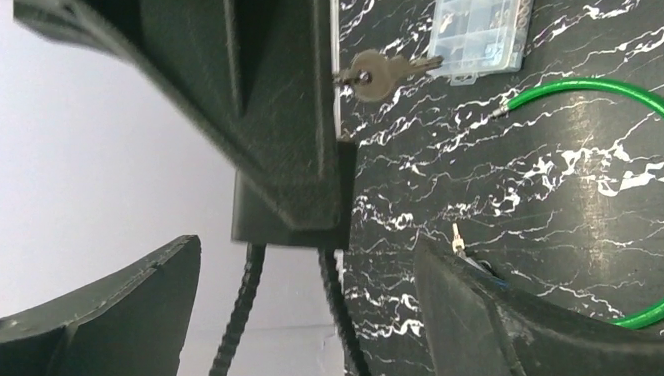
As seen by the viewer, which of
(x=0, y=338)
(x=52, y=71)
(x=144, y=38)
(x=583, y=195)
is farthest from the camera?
(x=52, y=71)

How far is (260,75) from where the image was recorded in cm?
10.6

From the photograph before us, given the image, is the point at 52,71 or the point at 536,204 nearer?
the point at 536,204

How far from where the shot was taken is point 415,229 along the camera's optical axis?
2.295 ft

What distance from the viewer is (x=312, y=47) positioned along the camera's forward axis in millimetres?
106

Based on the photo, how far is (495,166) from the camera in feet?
1.91

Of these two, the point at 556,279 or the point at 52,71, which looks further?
the point at 52,71

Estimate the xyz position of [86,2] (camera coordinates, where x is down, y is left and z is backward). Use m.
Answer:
(-0.042, 0.056, -0.095)

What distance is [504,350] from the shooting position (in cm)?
8.3

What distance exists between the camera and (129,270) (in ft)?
0.35

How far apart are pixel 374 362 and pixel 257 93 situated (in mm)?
730

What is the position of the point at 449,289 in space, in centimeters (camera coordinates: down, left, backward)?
(2.7, -3.1, -11.5)

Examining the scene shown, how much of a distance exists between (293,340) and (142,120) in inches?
18.80

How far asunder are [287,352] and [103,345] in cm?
76.4

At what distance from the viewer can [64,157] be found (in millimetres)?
640

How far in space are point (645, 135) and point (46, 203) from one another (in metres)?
0.76

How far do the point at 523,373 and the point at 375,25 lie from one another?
2.734ft

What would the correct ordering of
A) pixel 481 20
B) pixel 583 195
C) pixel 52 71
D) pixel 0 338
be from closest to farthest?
pixel 0 338 < pixel 583 195 < pixel 481 20 < pixel 52 71

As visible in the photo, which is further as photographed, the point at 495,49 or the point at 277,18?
the point at 495,49

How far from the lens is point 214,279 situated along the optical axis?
73.9cm

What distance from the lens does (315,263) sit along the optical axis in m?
0.85

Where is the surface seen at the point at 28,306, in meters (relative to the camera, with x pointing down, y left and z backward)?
(0.169, 0.432, -0.587)

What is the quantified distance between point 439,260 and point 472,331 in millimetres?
27
